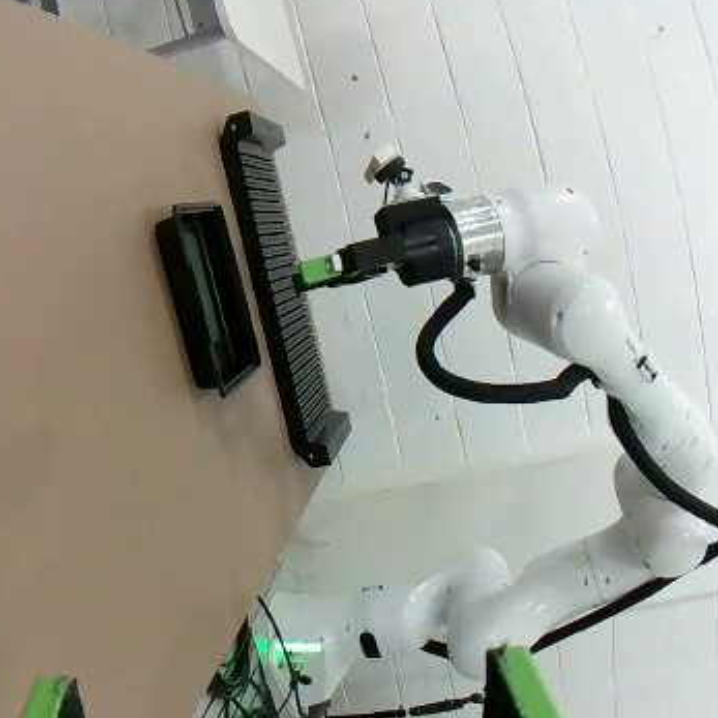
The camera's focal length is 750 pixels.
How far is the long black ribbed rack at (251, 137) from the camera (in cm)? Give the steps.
Real size ≈ 47.5 cm
Edge pixels: (245, 111), (326, 464)
Size in pixels = √((326 − 245)² + (464 − 111)²) = 362 px
Distance = focal length × real size ÷ size in pixels = 750 × 47.5 ÷ 362 = 98.4 cm
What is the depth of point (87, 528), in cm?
49.7
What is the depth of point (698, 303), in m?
1.93
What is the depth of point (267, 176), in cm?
100.8
